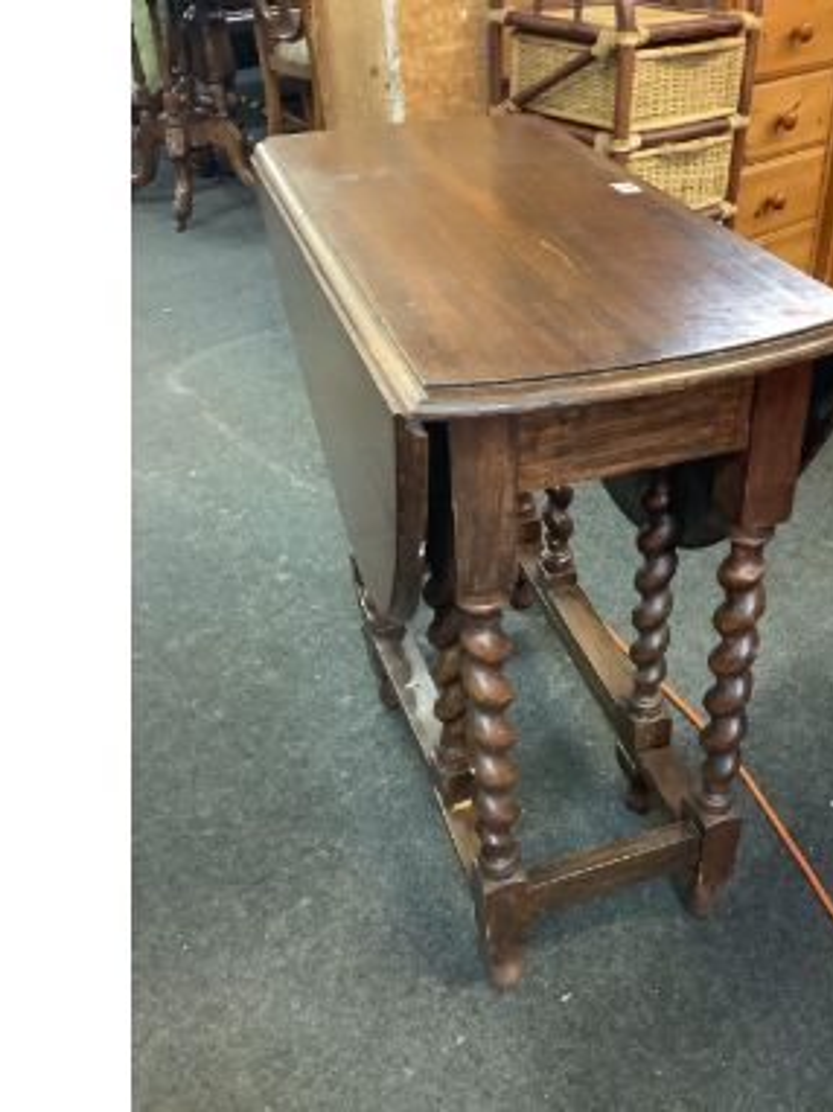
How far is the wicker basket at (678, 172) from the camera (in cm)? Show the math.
Edge pixels: (625, 165), (733, 149)
Physical size ≈ 21.0 cm
Size in the image = √((733 − 625)² + (165 − 149)²) = 109 px
Focal length ≈ 1080 px
Depth = focal length × physical size ÷ size in the image = 1080 × 21.0 ÷ 109 = 208.1 cm
